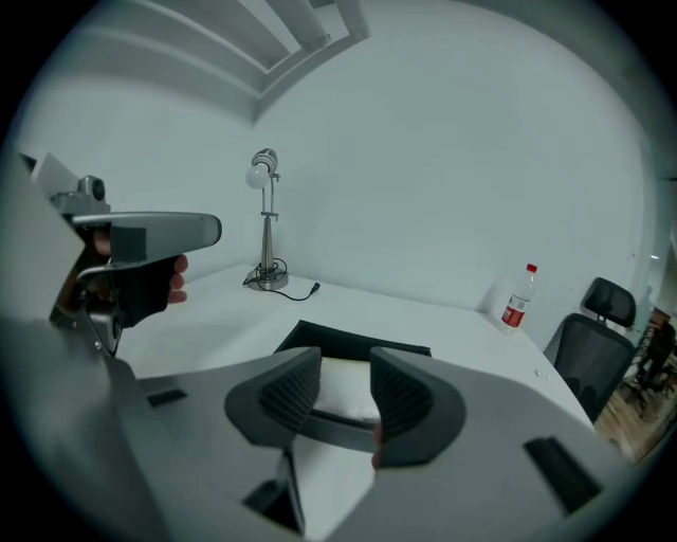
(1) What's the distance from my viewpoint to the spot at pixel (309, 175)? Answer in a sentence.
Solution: The distance between the lens and the spot at pixel (309, 175) is 54.4 cm.
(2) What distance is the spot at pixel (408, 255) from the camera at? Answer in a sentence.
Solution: The spot at pixel (408, 255) lies at roughly 51.5 cm from the camera.
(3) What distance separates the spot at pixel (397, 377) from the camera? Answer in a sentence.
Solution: The range from the camera to the spot at pixel (397, 377) is 7.3 cm.
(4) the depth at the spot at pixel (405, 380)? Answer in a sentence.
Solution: The distance from the camera to the spot at pixel (405, 380) is 6.6 cm.
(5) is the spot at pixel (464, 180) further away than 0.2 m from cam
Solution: Yep
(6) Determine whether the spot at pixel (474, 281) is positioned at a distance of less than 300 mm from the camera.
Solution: Nope
